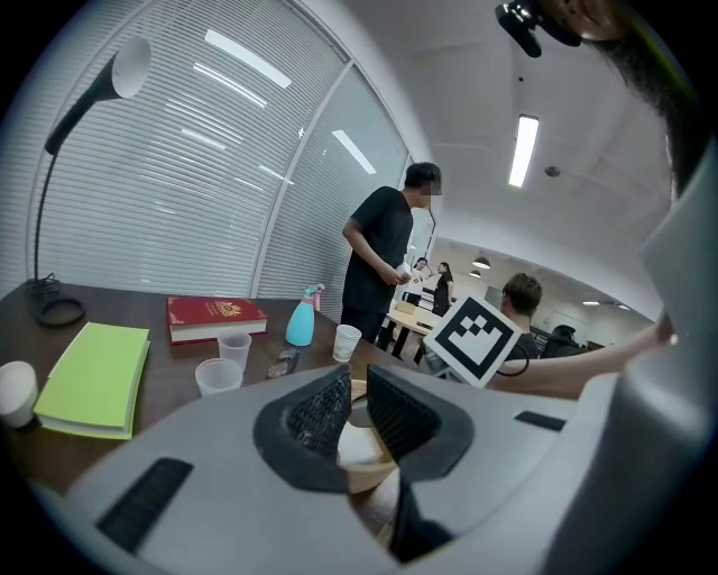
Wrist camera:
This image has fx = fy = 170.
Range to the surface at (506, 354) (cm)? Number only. 10.4
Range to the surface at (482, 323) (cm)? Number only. 12.1
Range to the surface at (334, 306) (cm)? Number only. 135.3
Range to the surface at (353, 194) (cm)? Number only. 113.2
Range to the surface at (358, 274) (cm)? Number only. 89.6
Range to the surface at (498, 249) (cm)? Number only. 274.5
